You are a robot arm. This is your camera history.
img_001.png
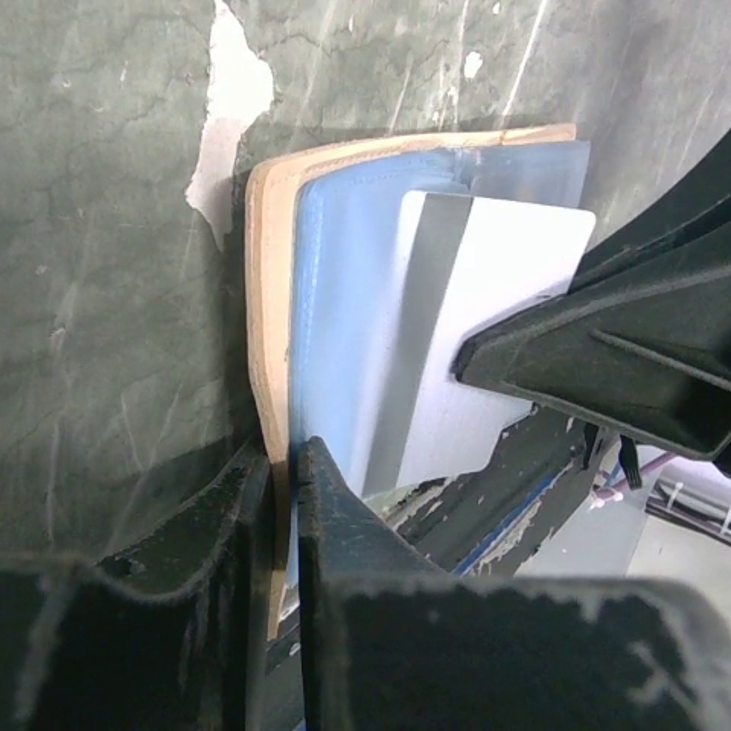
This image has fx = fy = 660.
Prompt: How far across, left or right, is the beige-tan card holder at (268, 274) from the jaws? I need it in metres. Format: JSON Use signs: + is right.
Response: {"right_m": -0.003}

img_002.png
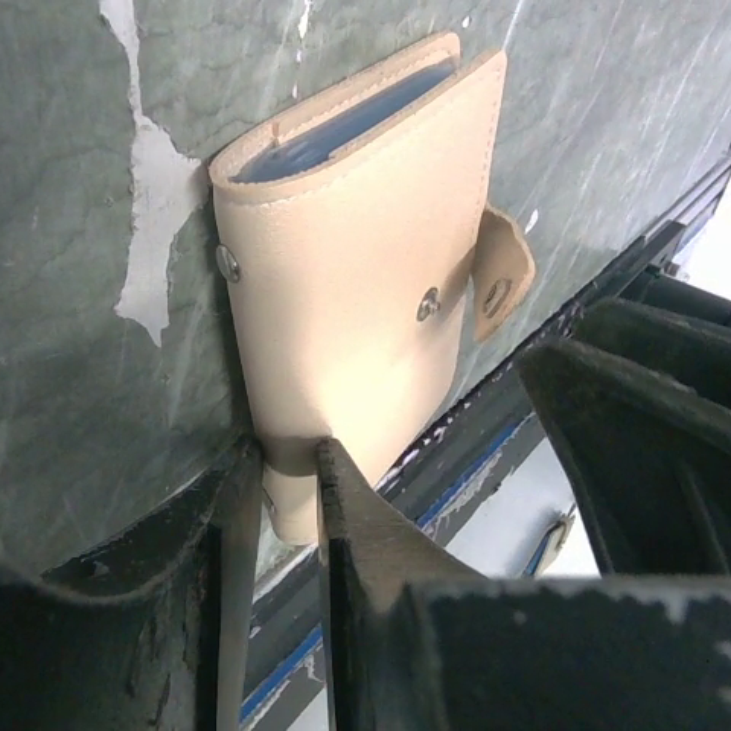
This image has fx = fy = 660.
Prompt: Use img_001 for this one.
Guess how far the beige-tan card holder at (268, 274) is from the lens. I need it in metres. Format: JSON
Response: {"value_m": 0.127}

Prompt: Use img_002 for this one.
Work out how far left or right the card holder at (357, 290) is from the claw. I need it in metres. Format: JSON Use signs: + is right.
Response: {"right_m": 0.014}

